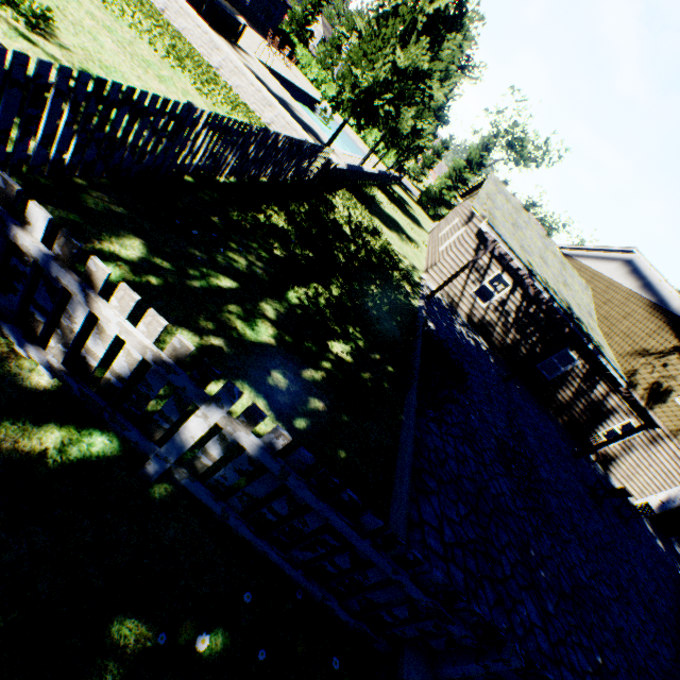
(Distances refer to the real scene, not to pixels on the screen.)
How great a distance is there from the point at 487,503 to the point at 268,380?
509cm

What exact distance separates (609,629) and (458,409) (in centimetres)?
512

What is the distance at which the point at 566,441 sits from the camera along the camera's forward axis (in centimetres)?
1578

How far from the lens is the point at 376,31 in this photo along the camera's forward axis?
11.8m

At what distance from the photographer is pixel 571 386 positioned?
16.7 m

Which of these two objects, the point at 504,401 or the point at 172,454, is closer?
the point at 172,454

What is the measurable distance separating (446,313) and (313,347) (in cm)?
1020

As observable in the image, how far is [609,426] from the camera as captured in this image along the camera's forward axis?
1706 cm

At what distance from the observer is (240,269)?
556 centimetres

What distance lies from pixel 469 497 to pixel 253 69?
71.8 ft

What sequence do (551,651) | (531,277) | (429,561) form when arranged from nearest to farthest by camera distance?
1. (429,561)
2. (551,651)
3. (531,277)

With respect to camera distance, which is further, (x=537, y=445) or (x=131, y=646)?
(x=537, y=445)

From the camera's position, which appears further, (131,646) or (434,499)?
(434,499)

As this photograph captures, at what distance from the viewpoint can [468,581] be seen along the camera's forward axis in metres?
4.76

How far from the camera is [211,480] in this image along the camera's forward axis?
268 centimetres

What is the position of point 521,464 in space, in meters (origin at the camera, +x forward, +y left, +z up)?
(9.33, -4.97, -3.43)

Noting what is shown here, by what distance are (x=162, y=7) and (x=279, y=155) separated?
29.3 ft

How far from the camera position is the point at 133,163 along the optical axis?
15.6ft

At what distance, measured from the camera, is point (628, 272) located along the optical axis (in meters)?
21.7

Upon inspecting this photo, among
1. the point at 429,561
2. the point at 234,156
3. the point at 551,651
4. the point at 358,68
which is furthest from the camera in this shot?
the point at 358,68

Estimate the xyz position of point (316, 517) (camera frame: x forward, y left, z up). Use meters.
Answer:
(2.55, 0.18, -1.34)

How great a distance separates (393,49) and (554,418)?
57.0 ft

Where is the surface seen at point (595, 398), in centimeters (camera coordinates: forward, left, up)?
(1667, -1253, -289)
